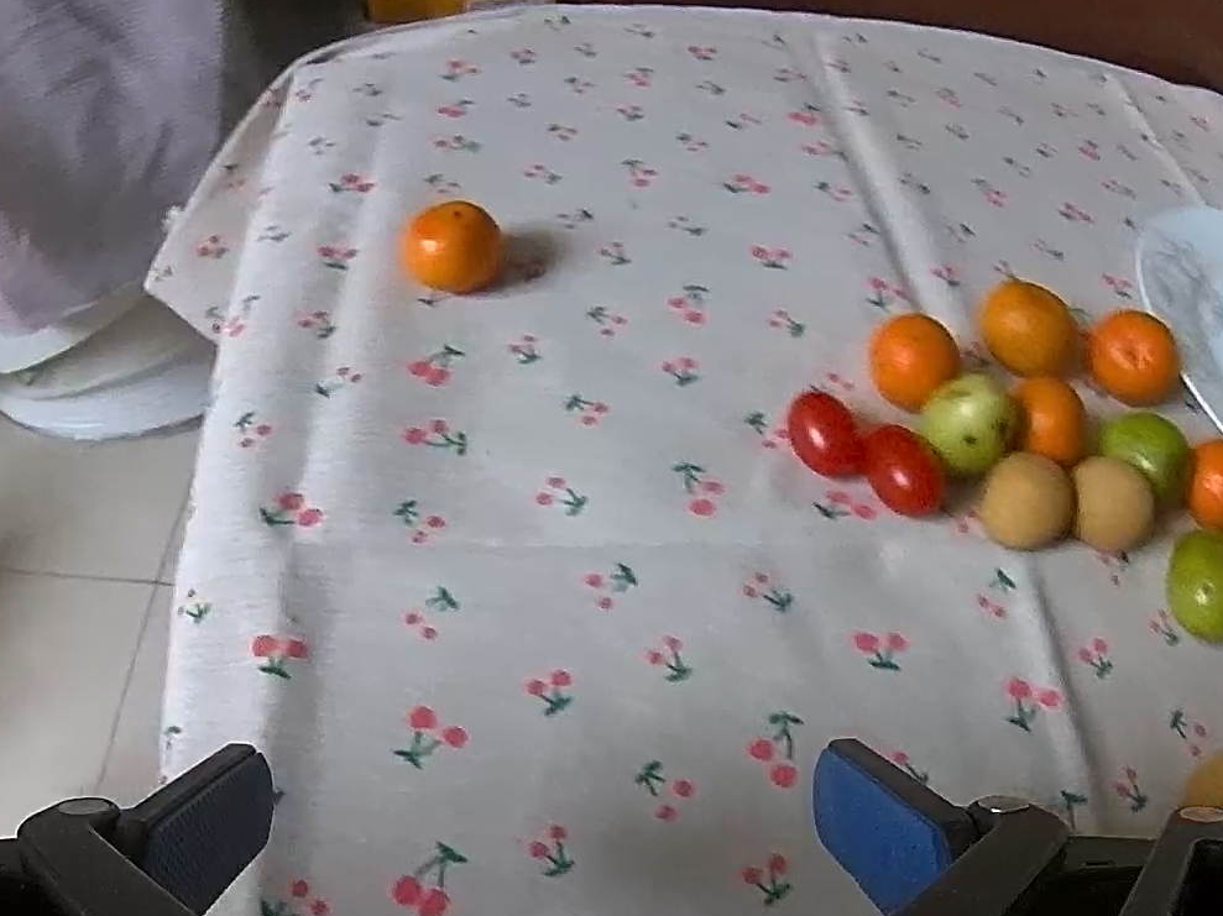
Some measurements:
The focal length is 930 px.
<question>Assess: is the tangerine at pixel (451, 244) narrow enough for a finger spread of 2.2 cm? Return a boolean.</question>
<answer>false</answer>
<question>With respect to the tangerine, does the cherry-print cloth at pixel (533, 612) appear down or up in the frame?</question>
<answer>down</answer>
